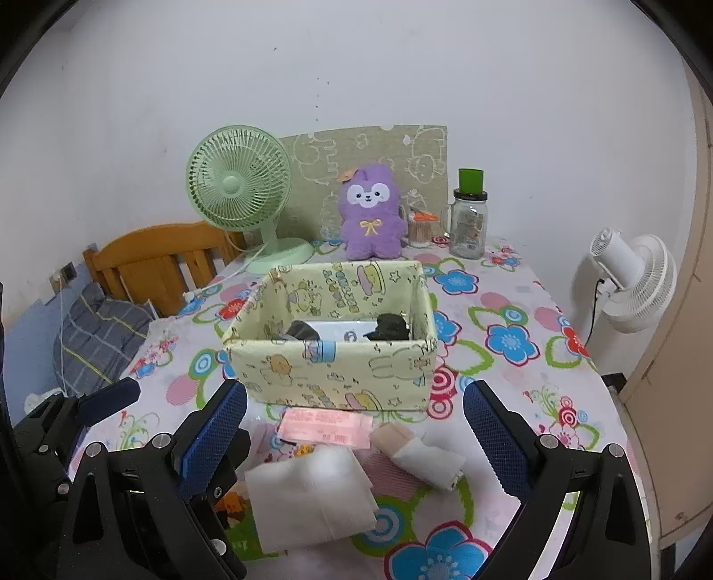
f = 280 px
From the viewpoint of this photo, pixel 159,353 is 14.9 inches away.
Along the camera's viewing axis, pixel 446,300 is 16.8 inches out.
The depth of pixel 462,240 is 20.5 inches.
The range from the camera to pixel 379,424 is 9.8 inches.
